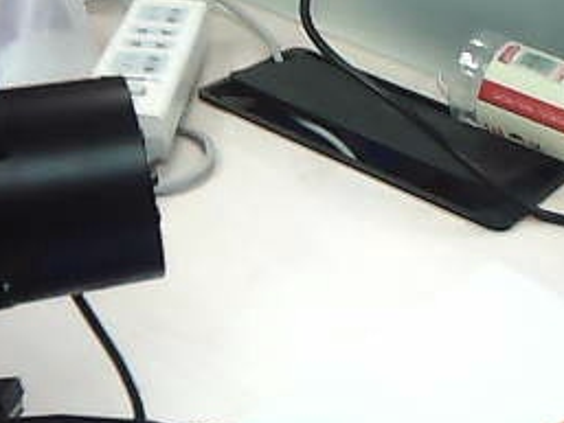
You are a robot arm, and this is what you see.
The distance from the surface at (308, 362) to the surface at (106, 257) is 25.3 cm.
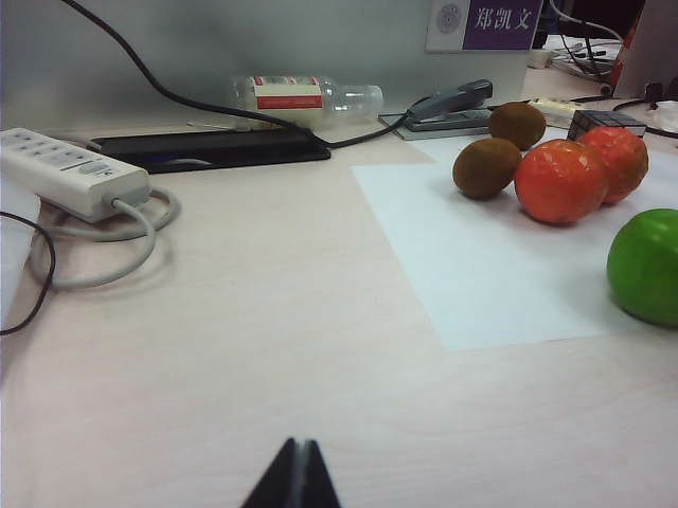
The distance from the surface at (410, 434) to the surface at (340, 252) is 17.7 cm.
